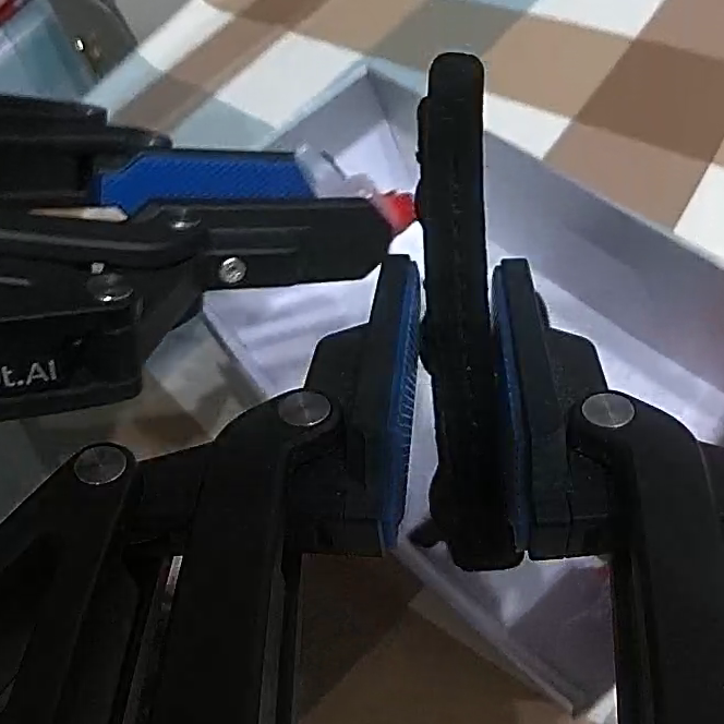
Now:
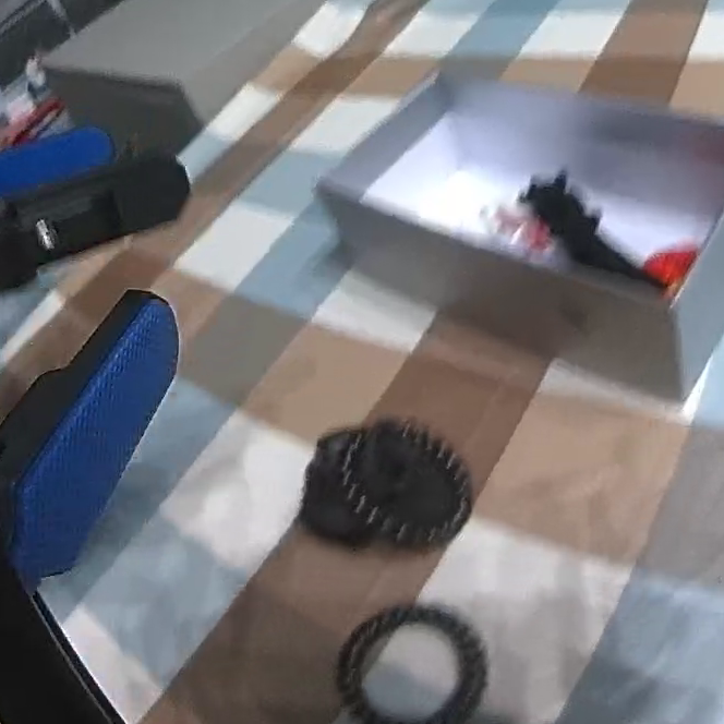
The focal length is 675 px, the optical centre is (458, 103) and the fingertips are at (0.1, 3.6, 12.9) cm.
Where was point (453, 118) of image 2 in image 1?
[391, 130]
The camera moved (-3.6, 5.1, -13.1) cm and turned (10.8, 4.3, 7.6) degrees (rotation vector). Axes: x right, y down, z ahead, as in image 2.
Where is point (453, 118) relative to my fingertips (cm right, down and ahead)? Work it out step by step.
Match in image 1: (391, 130)
Lens distortion: small
With the camera's turn undone = (391, 130) rotated by (-10.8, -4.3, -7.6) degrees = (350, 273)
Disparity in y = 273 - 118 = 155 px
Pixels from centre = 273 - 103 = 170 px
Depth = (focal length * move down - pixels from centre * move ahead) / disparity = (675 * 5.1 - 170 * (-13.1)) / 155 = (3442.5 - (-2227)) / 155 = 5669.5 / 155 = 36.6 cm
Right of the camera = (x - centre x) * depth / focal length = (453 - 458) * 36.6 / 675 = -0.3 cm
Down from the camera = (y - centre y) * depth / focal length = (118 - 103) * 36.6 / 675 = 0.8 cm
Offset = (right, down, depth) - fingertips = (-0.3, 0.8, 36.6) - (0.1, 3.6, 12.9) = (-0.4, -2.8, 23.7) cm
Between the fingers? no
